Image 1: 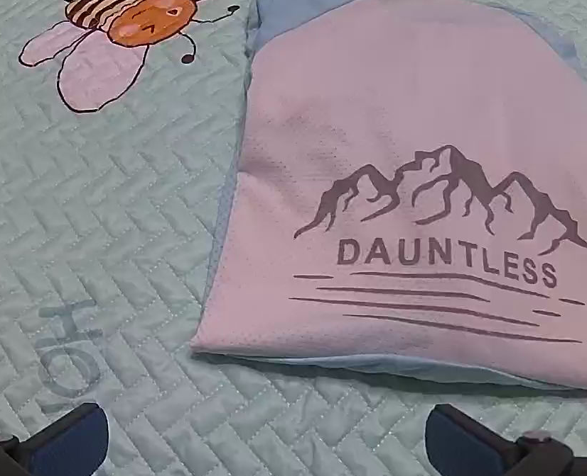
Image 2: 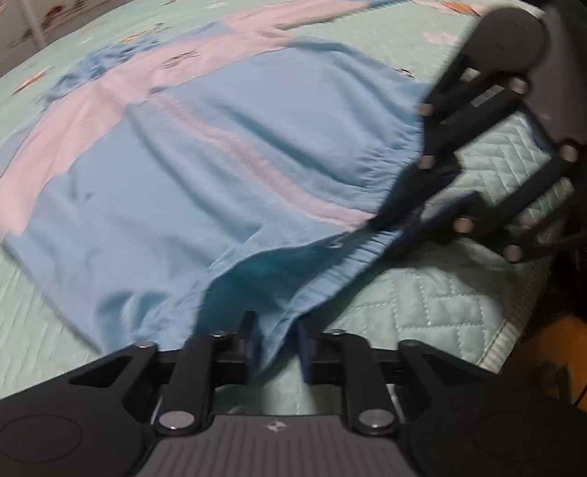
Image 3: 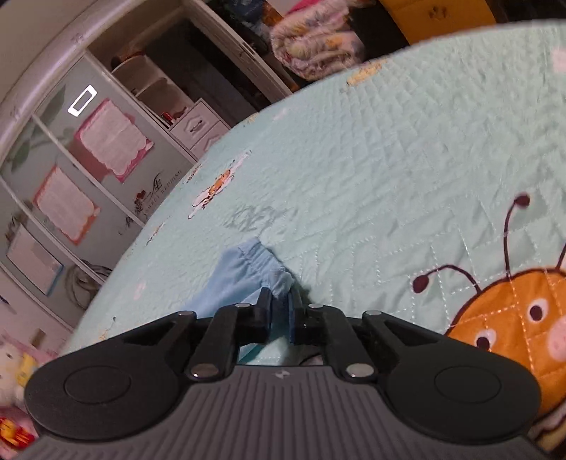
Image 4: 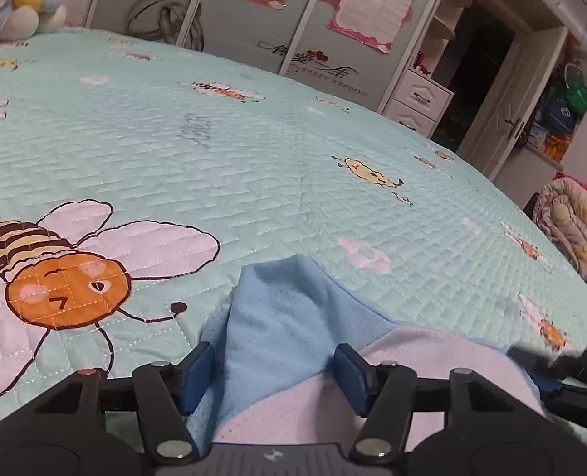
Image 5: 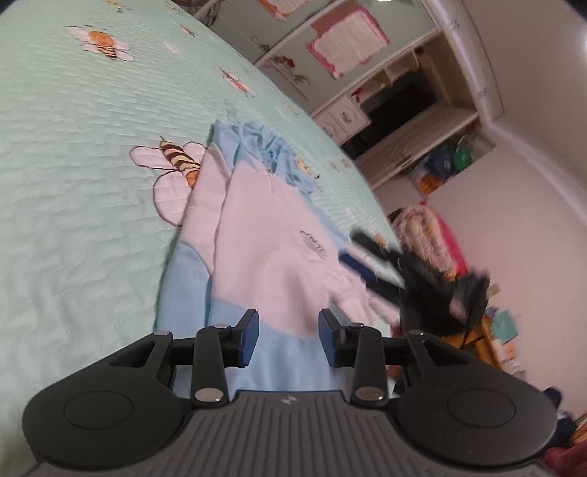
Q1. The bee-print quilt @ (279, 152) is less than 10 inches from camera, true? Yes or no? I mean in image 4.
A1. No.

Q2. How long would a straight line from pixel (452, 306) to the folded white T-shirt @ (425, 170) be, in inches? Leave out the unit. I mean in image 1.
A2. 2.9

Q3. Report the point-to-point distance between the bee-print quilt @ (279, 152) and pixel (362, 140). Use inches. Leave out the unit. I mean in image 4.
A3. 12.6

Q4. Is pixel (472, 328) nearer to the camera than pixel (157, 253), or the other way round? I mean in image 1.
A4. pixel (472, 328)

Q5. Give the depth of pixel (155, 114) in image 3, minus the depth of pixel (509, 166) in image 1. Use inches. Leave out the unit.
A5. 58.5

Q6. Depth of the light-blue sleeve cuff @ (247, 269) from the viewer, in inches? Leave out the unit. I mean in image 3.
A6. 7.1

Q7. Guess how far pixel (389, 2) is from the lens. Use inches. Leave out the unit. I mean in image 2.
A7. 20.8

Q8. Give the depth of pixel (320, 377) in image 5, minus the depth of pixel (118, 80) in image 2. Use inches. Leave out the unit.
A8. -6.9

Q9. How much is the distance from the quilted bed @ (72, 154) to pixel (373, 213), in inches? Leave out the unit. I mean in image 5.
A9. 44.4

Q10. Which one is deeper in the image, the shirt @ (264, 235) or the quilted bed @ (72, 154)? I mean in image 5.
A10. shirt

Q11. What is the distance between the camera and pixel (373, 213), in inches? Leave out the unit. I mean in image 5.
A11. 45.2

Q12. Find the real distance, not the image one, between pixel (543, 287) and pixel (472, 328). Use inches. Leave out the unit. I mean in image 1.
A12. 2.0

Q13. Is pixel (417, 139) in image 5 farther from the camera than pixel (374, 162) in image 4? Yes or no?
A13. Yes.

